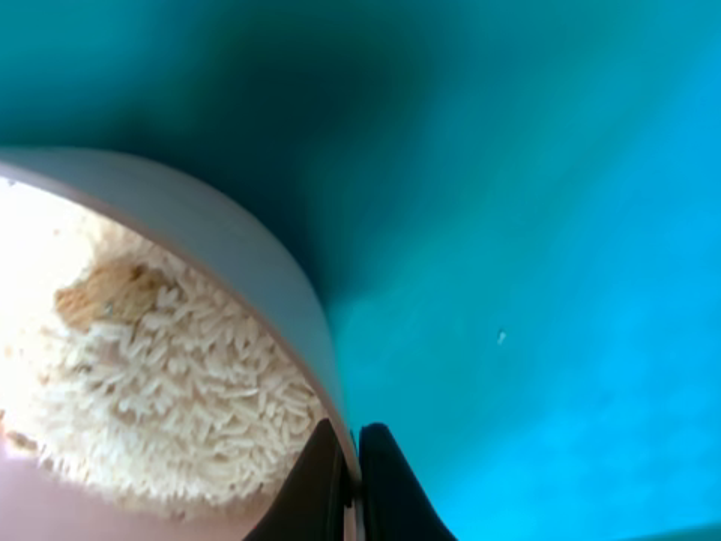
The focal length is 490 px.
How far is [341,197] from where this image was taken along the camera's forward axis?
0.10m

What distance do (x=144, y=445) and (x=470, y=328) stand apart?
3.29 inches

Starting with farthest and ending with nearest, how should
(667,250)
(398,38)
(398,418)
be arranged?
(398,418), (667,250), (398,38)

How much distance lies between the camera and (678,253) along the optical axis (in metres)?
0.11

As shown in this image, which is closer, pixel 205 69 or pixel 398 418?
pixel 205 69

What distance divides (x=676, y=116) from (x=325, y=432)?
91 millimetres

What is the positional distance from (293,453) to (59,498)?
0.07 metres

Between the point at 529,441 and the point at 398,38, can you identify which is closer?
the point at 398,38

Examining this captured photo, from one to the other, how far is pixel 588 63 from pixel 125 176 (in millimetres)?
88

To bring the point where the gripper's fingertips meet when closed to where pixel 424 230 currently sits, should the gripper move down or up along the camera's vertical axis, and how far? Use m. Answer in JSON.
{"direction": "up", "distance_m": 0.043}

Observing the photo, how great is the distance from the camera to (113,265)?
9.8cm

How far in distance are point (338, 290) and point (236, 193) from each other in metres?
0.03

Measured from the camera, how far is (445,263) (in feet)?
0.37

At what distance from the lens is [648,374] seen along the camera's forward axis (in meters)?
0.13

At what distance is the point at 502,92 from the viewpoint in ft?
0.31

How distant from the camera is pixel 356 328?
12.1cm

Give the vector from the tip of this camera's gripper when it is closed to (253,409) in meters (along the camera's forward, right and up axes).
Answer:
(0.012, -0.022, 0.003)

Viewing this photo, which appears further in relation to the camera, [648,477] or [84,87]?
[648,477]

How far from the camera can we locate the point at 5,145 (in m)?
0.10

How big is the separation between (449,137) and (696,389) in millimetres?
98

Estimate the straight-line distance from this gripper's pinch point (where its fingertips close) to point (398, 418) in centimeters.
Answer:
4.2

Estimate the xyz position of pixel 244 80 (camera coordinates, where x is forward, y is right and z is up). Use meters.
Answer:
(0.094, -0.022, 0.037)

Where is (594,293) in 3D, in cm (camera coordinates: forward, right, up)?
(11.6, 5.5, -0.6)

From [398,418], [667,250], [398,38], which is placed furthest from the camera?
[398,418]

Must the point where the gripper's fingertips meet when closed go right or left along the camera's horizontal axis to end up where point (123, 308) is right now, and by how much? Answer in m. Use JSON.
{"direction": "left", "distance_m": 0.047}

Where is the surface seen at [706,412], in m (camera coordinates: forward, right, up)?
(0.134, 0.095, -0.039)

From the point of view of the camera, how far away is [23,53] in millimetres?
91
